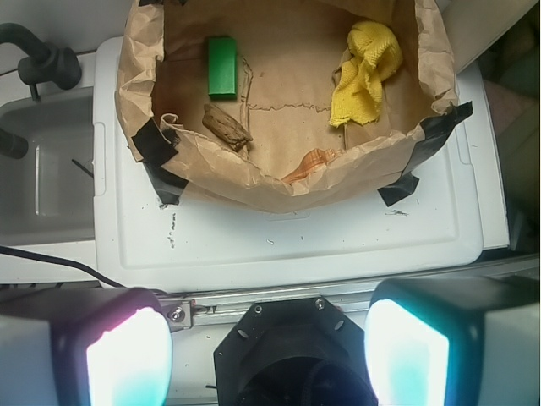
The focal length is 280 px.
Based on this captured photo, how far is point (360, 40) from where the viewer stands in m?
0.260

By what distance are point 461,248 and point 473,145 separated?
116 millimetres

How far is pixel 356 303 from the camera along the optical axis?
0.928ft

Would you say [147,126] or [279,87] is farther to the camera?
[279,87]

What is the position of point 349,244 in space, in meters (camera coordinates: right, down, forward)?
(0.096, 0.038, 0.288)

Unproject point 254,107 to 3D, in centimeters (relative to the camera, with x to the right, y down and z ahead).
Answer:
(-0.2, -10.7, 30.0)

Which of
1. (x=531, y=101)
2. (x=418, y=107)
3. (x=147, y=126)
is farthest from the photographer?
(x=531, y=101)

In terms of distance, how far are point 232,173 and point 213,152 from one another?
1.8 cm

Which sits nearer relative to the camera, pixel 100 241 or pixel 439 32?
pixel 439 32

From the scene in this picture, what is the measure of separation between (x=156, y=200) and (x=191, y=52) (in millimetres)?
169

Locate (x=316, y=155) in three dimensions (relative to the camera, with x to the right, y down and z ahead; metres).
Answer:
(0.057, -0.050, 0.268)

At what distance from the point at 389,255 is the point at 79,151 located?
36.0 cm

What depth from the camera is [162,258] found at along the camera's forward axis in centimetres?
29.2

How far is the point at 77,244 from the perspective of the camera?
299 mm

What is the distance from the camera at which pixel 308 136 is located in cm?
29.8

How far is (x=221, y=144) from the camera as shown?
28.8cm

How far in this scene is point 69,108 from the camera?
316 millimetres

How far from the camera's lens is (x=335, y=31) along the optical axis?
297 mm

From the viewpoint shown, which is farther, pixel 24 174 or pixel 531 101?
pixel 531 101

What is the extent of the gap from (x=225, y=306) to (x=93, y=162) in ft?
0.710

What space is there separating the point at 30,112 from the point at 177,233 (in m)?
0.242

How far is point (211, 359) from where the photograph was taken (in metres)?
0.281

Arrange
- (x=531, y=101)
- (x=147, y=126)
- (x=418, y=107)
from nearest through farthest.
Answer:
(x=147, y=126)
(x=418, y=107)
(x=531, y=101)
